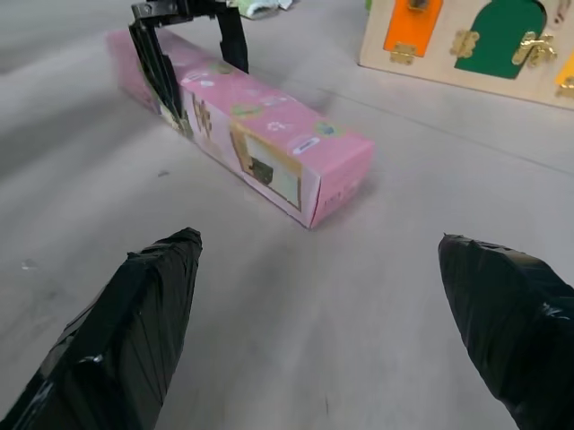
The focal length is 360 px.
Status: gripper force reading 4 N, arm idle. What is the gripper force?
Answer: 4 N
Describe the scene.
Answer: A long pink box lies on a pale grey surface, with a black gripper around its far part. Behind it on the right is a wooden board with small colored doors and metal hardware. Two black, shiny-wrapped fingers reach in from the bottom corners.
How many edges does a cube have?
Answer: A cube has 12 edges.
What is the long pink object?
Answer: It is a long cardboard box with pictures printed on it.
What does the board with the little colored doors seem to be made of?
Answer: Light-colored wood
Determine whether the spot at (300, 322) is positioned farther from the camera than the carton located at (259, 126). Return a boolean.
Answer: False
